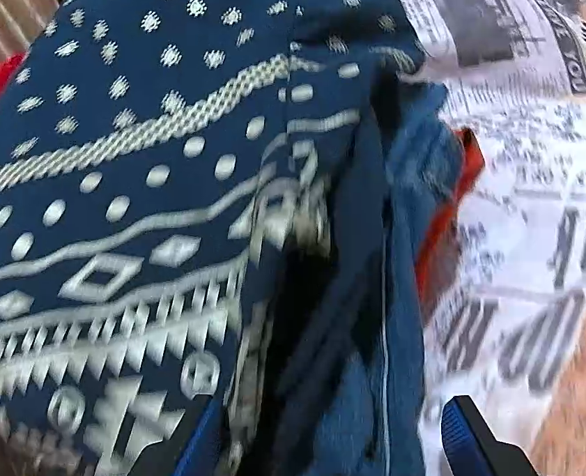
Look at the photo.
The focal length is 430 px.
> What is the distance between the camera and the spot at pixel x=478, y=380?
Maybe 6.3 inches.
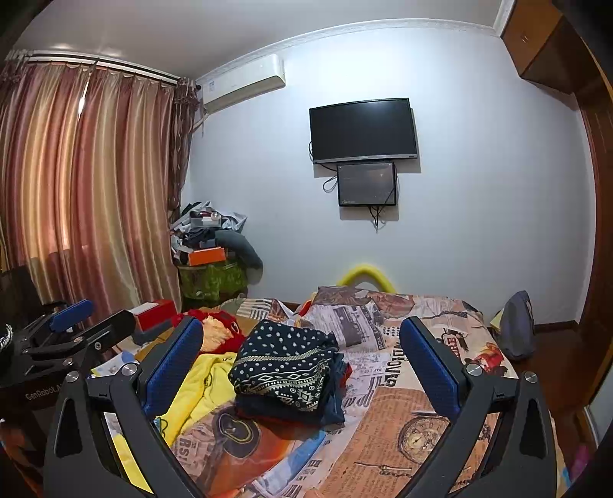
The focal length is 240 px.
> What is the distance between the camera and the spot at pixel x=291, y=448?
Maybe 14.3 inches.
